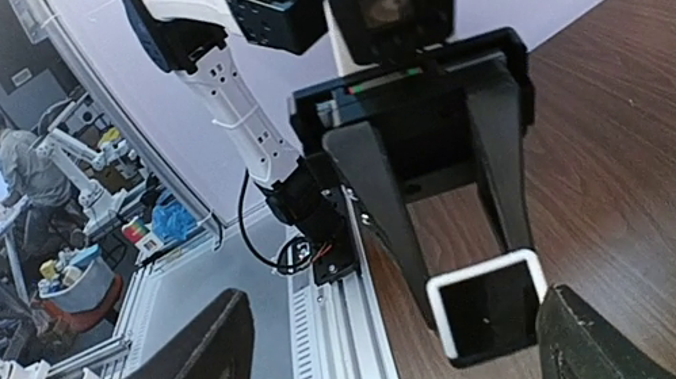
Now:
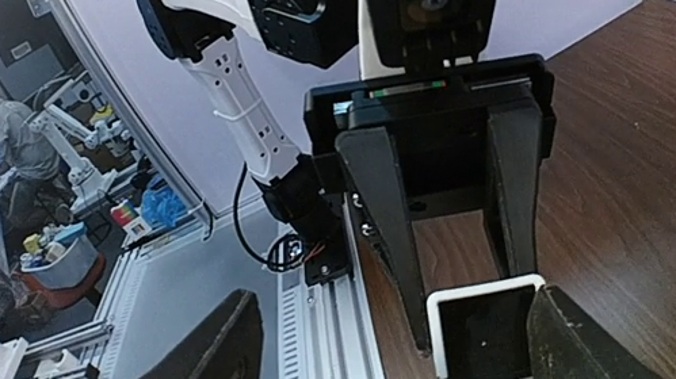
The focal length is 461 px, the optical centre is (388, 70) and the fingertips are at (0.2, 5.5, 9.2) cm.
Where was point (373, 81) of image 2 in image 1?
[350, 77]
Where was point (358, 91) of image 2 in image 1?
[338, 88]
